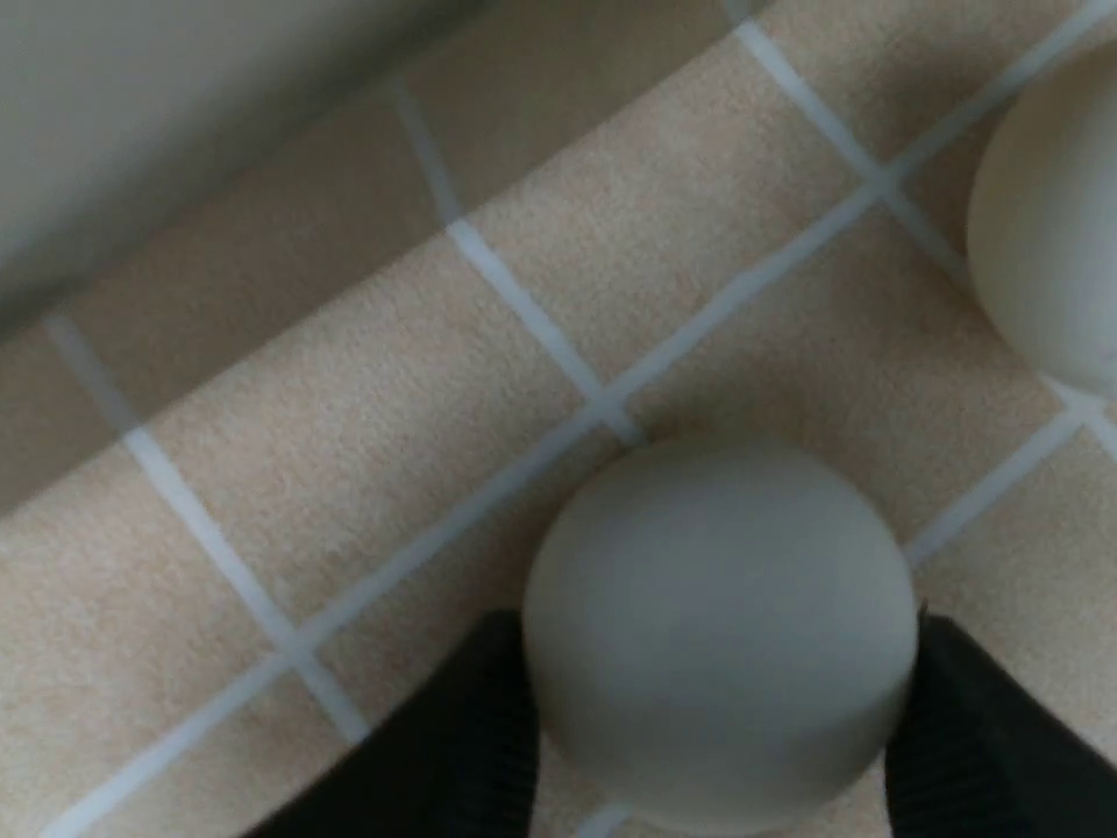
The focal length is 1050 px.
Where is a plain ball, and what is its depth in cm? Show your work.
Pixel: (721, 601)
Opposite edges: (525, 635), (916, 635)
Apparent size = 916 - 525 = 391 px
Actual size ≈ 3.9 cm
Distance = focal length × actual size / apparent size = 1050 × 3.9 / 391 = 10.5 cm
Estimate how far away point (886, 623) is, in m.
0.103
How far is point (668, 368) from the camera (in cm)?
14.2
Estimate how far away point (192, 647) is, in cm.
12.9
